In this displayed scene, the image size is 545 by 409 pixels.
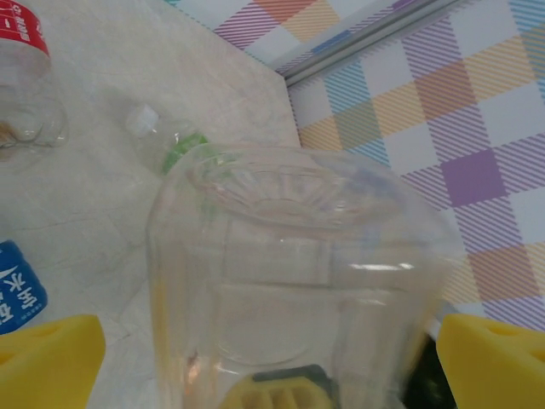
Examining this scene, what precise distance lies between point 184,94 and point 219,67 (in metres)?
0.122

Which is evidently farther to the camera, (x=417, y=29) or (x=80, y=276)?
(x=417, y=29)

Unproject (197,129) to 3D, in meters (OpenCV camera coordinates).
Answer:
(-0.096, -0.105, 0.459)

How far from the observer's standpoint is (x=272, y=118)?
0.657 metres

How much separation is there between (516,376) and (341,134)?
70.9cm

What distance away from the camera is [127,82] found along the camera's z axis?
14.80 inches

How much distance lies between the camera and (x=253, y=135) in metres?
0.578

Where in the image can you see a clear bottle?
[298,256]

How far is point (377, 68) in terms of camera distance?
69.6cm

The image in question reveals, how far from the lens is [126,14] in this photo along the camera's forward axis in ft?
1.319

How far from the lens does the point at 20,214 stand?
254 mm

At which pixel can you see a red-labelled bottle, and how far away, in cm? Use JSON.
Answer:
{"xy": [21, 51], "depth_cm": 22.7}

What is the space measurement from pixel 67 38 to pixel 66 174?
0.143 meters

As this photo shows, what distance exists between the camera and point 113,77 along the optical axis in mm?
362

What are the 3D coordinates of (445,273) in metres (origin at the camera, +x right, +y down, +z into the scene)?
(0.337, 0.129, 0.627)

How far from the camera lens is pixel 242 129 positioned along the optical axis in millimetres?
554

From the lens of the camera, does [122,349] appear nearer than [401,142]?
Yes

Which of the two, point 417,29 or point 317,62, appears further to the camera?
point 317,62

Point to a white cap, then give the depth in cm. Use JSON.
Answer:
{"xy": [142, 120], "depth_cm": 32.8}

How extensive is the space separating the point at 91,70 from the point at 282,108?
0.430 m
